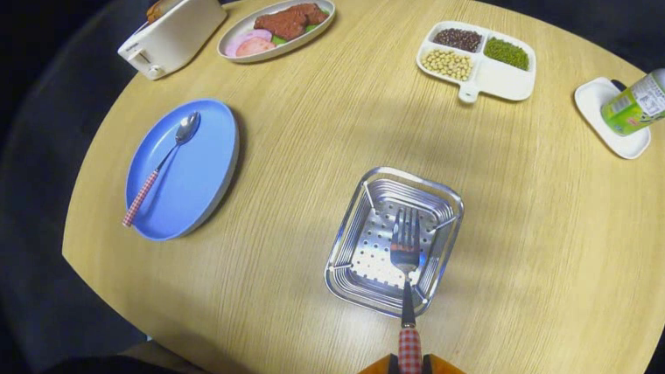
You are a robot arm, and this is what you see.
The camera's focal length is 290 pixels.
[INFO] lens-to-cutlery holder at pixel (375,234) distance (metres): 0.274
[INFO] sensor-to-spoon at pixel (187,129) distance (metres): 0.370
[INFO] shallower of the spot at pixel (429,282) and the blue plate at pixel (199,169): spot at pixel (429,282)
